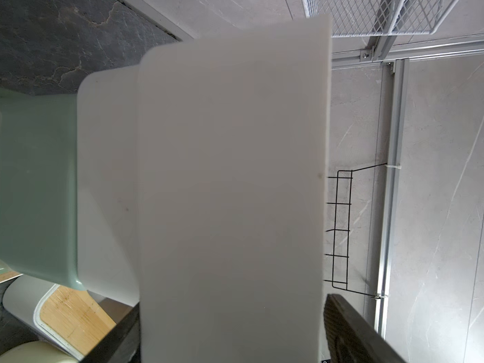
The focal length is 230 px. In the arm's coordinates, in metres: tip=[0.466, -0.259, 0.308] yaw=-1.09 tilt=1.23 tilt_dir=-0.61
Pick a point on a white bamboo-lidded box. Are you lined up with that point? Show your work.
White bamboo-lidded box: pixel (234, 197)
Where the gripper would land if lowered vertically: (89, 275)
Gap right in the image ≈ -0.022 m (as if seen from straight overhead; perspective puts the point's pixel right of the landing spot)
Gap up in the image ≈ 0.046 m
Image right, in the arm's axes = (cos(yaw), sin(yaw)) = (cos(-1.09), sin(-1.09)) = (0.462, -0.887)
Image up, in the arm's axes = (-sin(yaw), cos(yaw)) = (0.887, 0.462)
Move = gap right × image right + gap up × image up = -0.022 × (0.462, -0.887) + 0.046 × (0.887, 0.462) = (0.031, 0.041) m
Goal = tip + move = (0.466, -0.259) + (0.031, 0.041) = (0.497, -0.218) m
Distance to move = √(0.031² + 0.041²) = 0.051 m
Lined up (within 0.02 m)? 0.051 ≥ 0.02, so no
